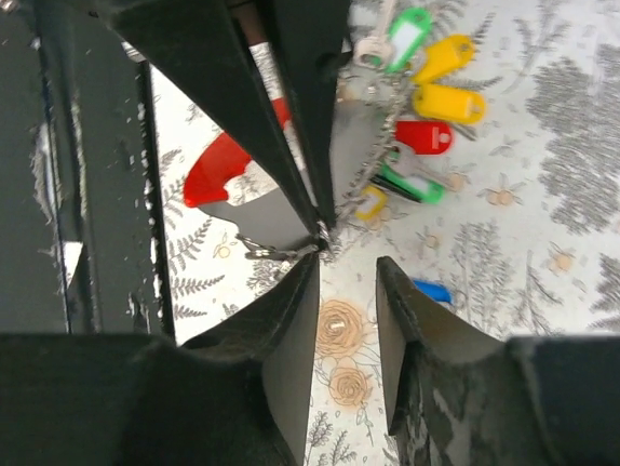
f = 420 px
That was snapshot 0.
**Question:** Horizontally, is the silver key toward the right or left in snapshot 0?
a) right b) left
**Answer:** a)

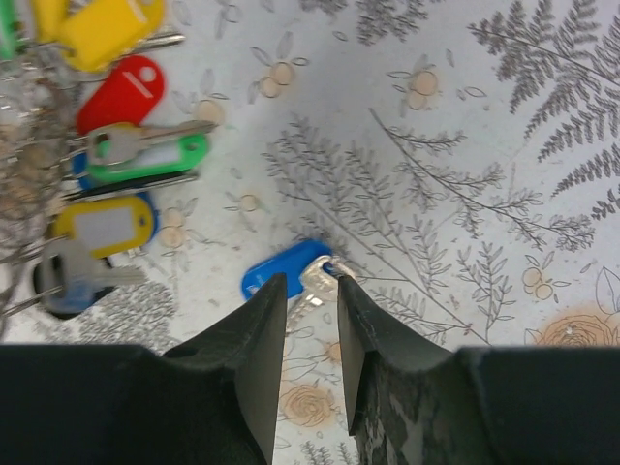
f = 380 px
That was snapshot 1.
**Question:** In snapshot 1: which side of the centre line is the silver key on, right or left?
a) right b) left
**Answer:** b)

